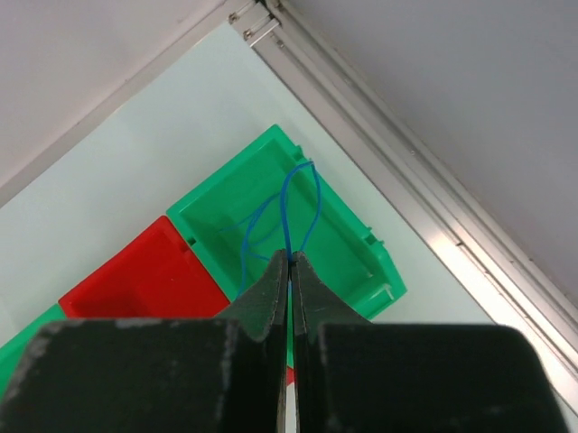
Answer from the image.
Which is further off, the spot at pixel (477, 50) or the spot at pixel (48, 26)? The spot at pixel (48, 26) is more distant.
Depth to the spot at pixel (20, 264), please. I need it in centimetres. The spot at pixel (20, 264) sits about 39.6 cm away.
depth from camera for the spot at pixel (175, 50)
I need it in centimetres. Depth: 41.0 cm.
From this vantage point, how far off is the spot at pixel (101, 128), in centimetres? It's 40.7 cm away.
